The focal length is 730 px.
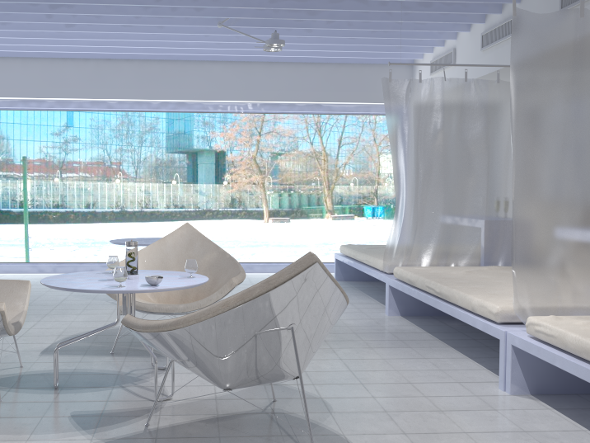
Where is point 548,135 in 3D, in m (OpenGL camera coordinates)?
(1.22, 0.41, -3.62)

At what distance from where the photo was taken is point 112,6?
6101 mm

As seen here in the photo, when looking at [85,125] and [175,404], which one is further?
[85,125]

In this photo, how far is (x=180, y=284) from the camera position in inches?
135

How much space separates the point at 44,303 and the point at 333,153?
5.31 meters

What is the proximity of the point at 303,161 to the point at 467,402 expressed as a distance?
7.11 meters

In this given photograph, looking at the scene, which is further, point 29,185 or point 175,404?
point 29,185

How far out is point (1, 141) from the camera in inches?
384

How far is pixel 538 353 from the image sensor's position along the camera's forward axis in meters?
3.31

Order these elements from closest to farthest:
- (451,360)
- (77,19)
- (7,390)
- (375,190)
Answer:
(7,390)
(451,360)
(77,19)
(375,190)

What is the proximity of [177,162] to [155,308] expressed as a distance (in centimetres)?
604

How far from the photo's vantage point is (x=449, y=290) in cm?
445

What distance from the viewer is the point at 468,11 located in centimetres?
616

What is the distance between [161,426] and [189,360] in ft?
1.45

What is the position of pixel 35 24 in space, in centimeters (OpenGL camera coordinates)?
(-242, 184, -669)

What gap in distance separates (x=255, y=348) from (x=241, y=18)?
4522 millimetres

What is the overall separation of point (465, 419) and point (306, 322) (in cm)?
93

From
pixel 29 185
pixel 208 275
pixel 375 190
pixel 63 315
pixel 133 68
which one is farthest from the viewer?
pixel 375 190

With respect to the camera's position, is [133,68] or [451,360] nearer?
[451,360]

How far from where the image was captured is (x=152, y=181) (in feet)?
33.0

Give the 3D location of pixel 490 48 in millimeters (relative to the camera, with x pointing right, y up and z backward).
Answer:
(1681, 1491, -6427)

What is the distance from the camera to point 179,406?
10.8ft

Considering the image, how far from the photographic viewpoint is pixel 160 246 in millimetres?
4824
